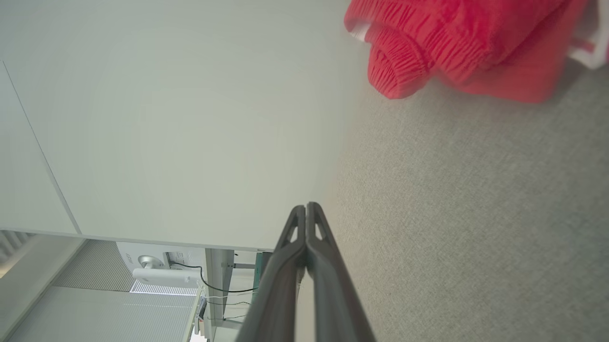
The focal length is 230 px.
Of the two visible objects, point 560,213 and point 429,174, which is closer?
point 560,213

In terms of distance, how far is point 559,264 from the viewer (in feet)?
0.337

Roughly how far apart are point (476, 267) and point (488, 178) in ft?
0.178

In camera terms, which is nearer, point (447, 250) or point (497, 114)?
point (497, 114)

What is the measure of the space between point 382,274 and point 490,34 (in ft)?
0.651

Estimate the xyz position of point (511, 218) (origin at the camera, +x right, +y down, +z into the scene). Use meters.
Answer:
(0.112, 0.016, 0.125)

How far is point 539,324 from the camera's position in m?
0.108

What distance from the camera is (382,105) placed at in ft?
0.884

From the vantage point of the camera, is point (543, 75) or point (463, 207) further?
point (463, 207)

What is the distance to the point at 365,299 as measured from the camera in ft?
0.826

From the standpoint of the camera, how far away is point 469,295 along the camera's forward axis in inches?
5.64

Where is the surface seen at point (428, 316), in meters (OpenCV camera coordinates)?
(0.092, 0.095, 0.172)

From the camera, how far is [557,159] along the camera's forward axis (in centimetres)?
10.5

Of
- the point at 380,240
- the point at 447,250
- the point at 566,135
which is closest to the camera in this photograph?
the point at 566,135

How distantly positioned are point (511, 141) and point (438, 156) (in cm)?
5.2

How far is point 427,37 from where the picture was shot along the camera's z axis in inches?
5.41

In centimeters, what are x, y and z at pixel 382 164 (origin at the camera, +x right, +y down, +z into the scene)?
(8.3, -2.7, 25.1)

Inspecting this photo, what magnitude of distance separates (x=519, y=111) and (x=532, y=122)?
0.035ft

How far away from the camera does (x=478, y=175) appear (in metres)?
0.144

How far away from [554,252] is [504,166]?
0.050m

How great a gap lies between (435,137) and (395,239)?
0.312 feet

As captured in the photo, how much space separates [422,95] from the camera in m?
0.202

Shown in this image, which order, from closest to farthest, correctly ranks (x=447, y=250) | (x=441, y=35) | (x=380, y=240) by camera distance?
(x=441, y=35)
(x=447, y=250)
(x=380, y=240)
